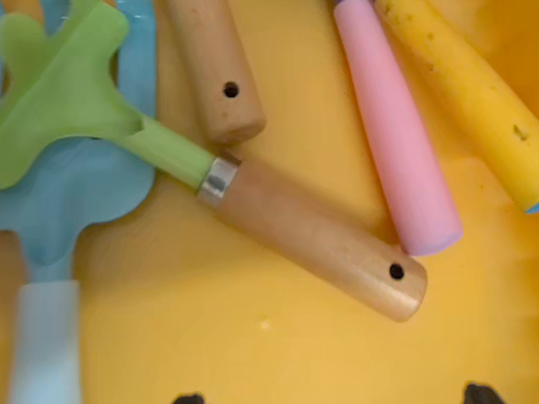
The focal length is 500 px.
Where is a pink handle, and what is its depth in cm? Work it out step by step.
Position in the image: (407, 167)
Opposite edges: (366, 134), (418, 116)
Size in the image = sqrt((418 - 366)^2 + (134 - 116)^2) = 55 px
Real size: about 2.1 cm
Depth = focal length * real size / size in the image = 500 * 2.1 / 55 = 19.1 cm
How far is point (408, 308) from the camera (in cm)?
17.8
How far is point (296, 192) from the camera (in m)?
0.182
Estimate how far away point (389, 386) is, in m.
0.188
